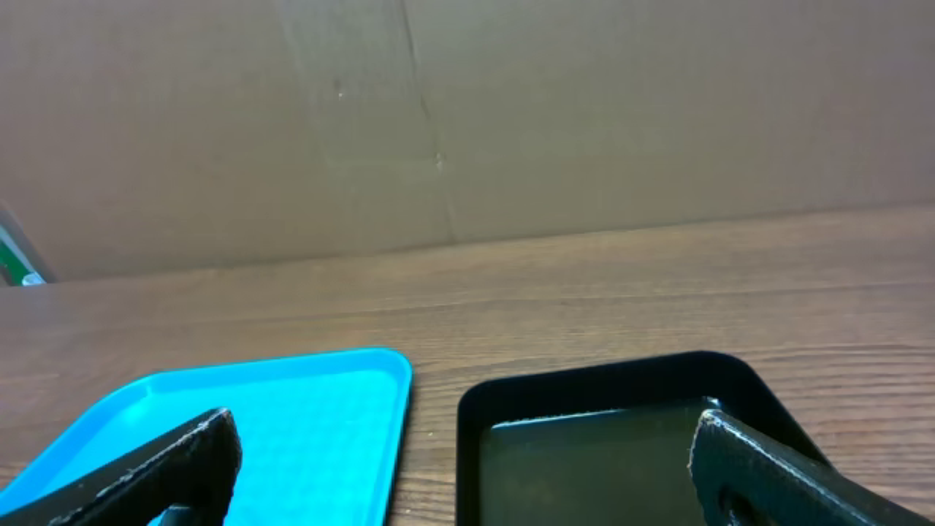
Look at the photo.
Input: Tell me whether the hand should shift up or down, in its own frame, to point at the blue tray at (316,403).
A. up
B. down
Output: B. down
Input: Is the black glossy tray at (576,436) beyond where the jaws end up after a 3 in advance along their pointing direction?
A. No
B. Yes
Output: B. Yes
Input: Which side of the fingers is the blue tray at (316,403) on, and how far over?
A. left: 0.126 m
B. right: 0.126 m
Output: A. left: 0.126 m
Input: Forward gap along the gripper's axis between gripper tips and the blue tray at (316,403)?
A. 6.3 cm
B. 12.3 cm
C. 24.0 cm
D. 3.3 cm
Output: C. 24.0 cm
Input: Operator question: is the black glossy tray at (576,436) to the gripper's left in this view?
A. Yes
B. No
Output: B. No
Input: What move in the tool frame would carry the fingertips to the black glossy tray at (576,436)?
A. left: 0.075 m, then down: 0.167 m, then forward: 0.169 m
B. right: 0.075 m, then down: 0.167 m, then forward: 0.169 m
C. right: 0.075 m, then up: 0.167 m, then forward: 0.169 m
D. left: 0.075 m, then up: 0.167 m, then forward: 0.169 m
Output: B. right: 0.075 m, then down: 0.167 m, then forward: 0.169 m
